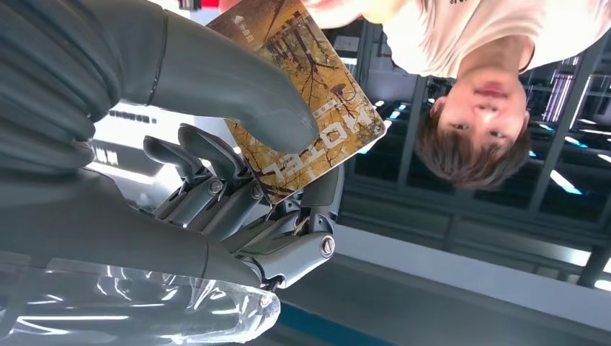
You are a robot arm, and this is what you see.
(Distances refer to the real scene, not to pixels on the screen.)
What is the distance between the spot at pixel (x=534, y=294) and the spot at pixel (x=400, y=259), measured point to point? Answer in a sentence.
The actual distance between the spot at pixel (x=534, y=294) and the spot at pixel (x=400, y=259) is close to 1.08 meters.
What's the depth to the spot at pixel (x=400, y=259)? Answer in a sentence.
From the lens, the spot at pixel (x=400, y=259) is about 3.02 meters away.
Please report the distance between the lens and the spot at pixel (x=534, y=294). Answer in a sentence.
The spot at pixel (x=534, y=294) lies at roughly 2.50 meters from the camera.
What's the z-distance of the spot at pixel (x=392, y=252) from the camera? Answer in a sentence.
The camera is separated from the spot at pixel (x=392, y=252) by 3.06 meters.
